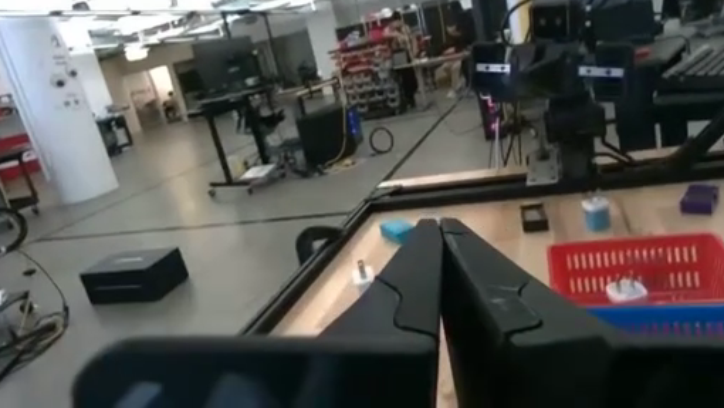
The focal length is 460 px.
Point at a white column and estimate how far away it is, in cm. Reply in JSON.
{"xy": [60, 110], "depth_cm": 462.6}
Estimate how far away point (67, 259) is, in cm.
350.8
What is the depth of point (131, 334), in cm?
225.7
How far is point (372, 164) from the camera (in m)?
4.200
